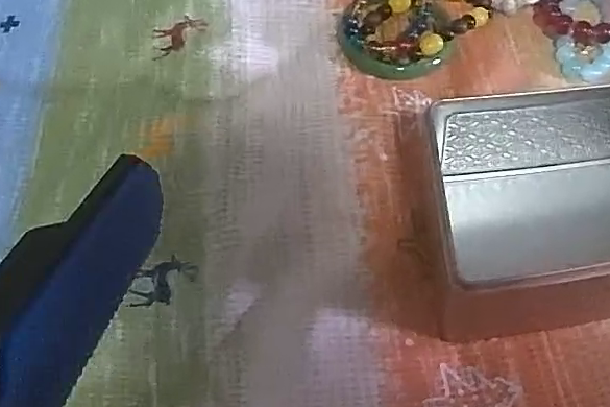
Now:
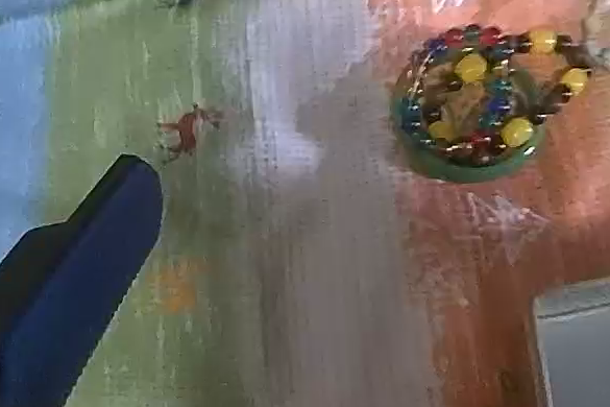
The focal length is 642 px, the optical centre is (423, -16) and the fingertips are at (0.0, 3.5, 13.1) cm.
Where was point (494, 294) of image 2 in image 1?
[409, 155]
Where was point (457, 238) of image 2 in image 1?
[381, 111]
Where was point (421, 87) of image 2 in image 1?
[361, 13]
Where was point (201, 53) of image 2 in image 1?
out of view
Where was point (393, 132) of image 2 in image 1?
[338, 43]
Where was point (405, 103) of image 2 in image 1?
[348, 20]
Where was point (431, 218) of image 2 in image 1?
[362, 96]
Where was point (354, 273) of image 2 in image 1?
[299, 134]
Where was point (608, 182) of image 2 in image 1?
[501, 85]
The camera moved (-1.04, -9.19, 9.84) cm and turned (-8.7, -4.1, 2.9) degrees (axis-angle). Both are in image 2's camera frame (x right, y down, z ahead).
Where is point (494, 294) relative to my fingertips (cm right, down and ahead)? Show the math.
In image 1: (409, 155)
Lens distortion: too large to triangulate
Depth by eye: about 24.7 cm
Right of the camera: about 3.0 cm
Down from the camera: about 13.1 cm
From the fingertips = (right, down, depth) - fingertips = (3.0, 13.1, 24.7) - (0.0, 3.5, 13.1) = (3.0, 9.6, 11.6) cm
Between the fingers? no
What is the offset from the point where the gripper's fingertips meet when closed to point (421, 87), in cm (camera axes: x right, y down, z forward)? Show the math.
In image 1: (361, 13)
Lens distortion: small
Without the rotation = (361, 13) rotated by (8.7, 4.1, -2.9) degrees = (406, -83)
Disparity in y = -83 - 87 = -170 px
Pixels from centre = -83 - (-16) = -67 px
Depth = (focal length * move down - pixels from centre * move ahead) / disparity = (642 * (-9.19) - (-67) * 9.84) / (-170) = (-5899.98 - (-659.28)) / (-170) = -5240.7 / (-170) = 30.8 cm
Right of the camera = (x - centre x) * depth / focal length = (421 - 423) * 30.8 / 642 = -0.1 cm
Down from the camera = (y - centre y) * depth / focal length = (87 - (-16)) * 30.8 / 642 = 4.9 cm
From the fingertips = (right, down, depth) - fingertips = (-0.1, 4.9, 30.8) - (0.0, 3.5, 13.1) = (-0.1, 1.4, 17.7) cm
Between the fingers? no
